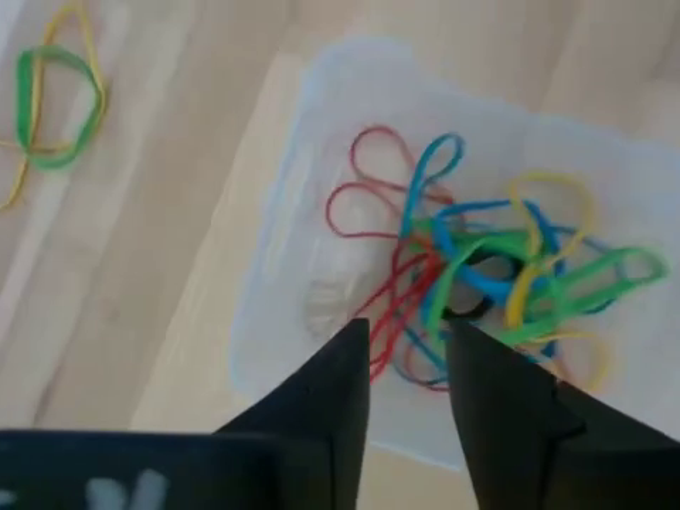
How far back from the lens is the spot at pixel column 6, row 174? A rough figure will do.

10 in or so.

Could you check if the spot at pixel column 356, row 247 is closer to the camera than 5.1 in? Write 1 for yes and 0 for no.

0

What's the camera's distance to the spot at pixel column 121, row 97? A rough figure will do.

Somewhere near 10 in.

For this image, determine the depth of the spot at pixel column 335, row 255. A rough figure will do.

The spot at pixel column 335, row 255 sits about 9 in away.

